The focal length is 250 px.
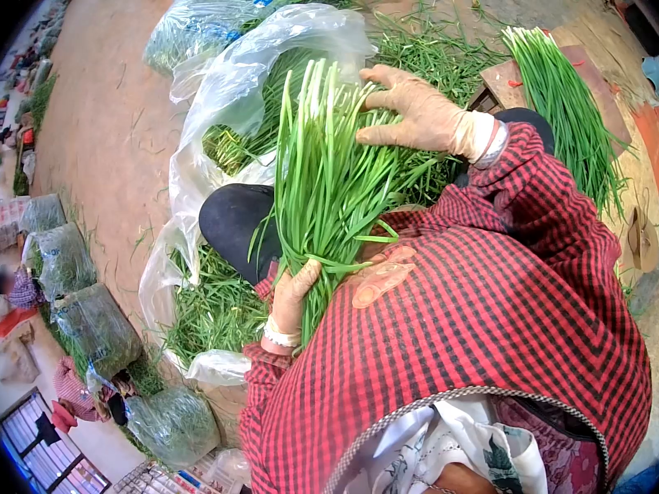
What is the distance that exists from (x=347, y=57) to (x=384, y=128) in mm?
398

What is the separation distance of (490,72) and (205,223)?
62.2cm

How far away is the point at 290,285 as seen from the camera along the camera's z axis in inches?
11.63

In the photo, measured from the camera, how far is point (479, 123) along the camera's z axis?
0.194 meters

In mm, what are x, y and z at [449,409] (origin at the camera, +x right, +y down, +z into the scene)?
(71, 98, 116)

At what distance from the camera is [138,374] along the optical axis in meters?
1.286

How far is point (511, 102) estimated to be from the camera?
341 millimetres

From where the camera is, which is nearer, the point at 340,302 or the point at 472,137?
the point at 472,137

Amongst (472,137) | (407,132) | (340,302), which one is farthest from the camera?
(340,302)

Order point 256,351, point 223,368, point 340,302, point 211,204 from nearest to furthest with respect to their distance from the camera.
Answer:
1. point 340,302
2. point 256,351
3. point 211,204
4. point 223,368

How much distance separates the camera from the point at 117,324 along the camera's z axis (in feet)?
3.577

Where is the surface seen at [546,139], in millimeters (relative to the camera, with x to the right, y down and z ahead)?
(318, -163, 244)

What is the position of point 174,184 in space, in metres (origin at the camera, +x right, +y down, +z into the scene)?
(-0.327, -0.130, 0.446)

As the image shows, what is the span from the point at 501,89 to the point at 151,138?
51.98 inches

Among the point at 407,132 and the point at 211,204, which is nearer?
the point at 407,132

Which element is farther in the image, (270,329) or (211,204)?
(211,204)

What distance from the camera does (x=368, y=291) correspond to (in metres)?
0.247

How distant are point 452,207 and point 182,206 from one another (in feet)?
1.781

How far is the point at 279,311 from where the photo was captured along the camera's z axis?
0.305 meters

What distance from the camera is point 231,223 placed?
39.4 centimetres

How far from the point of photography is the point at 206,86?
43.6 cm

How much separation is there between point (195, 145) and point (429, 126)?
634 mm

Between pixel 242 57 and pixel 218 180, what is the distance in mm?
356
